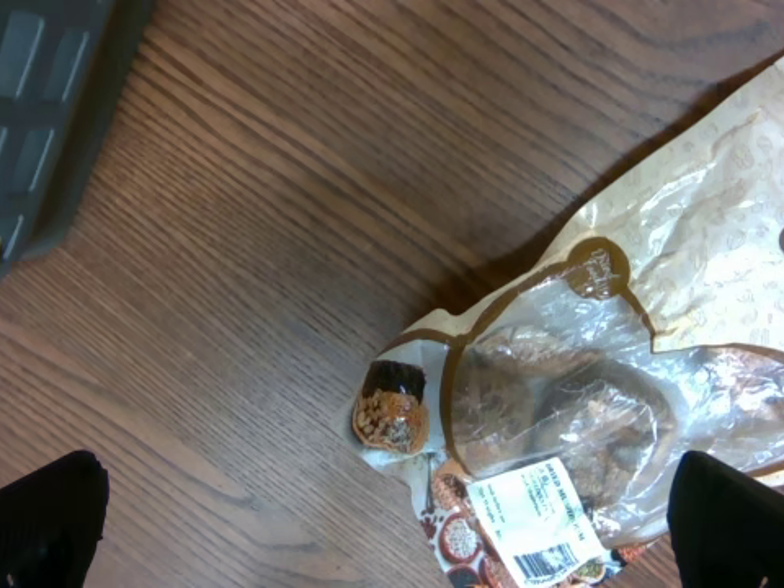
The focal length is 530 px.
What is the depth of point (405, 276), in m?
0.228
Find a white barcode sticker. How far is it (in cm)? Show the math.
Location: (528, 507)
Edges: (494, 543), (579, 502)
Span in the image = sqrt((579 - 494)**2 + (543 - 502)**2) = 94 px
True span ~ 3.8 cm
Depth = focal length * true span / span in the image = 530 * 3.8 / 94 = 21.4 cm
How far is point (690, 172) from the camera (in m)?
0.179
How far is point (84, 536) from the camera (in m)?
0.086
